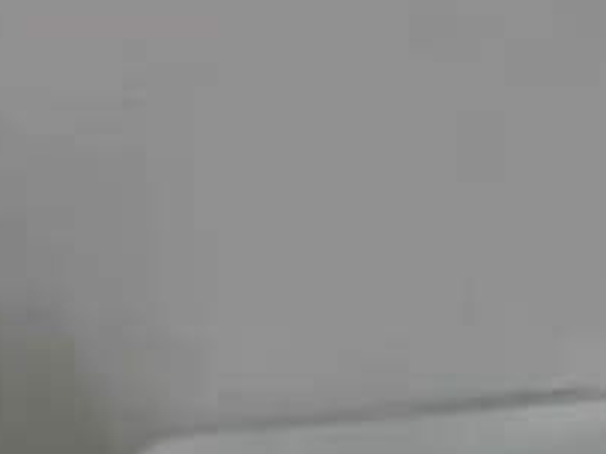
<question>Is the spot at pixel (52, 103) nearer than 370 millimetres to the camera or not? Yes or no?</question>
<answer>No</answer>
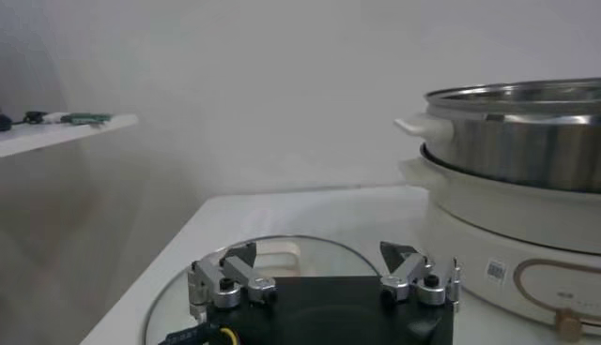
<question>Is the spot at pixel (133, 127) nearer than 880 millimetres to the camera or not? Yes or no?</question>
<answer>Yes</answer>
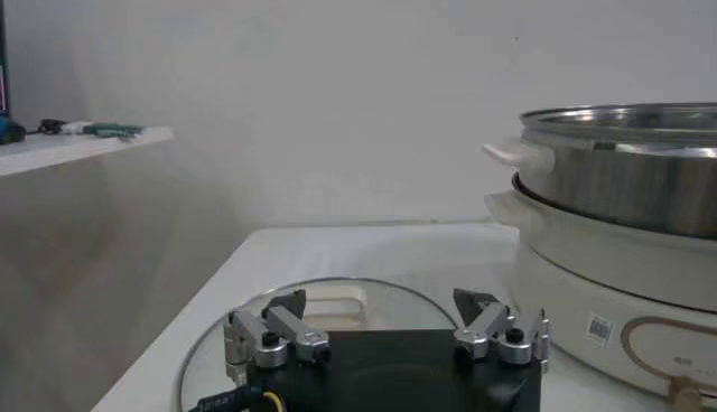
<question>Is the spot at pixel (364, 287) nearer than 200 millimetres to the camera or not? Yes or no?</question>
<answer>No</answer>
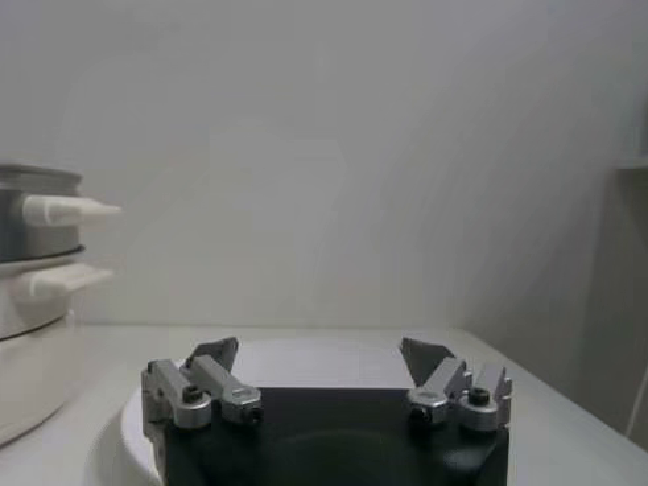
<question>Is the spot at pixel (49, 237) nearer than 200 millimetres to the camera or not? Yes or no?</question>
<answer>No</answer>
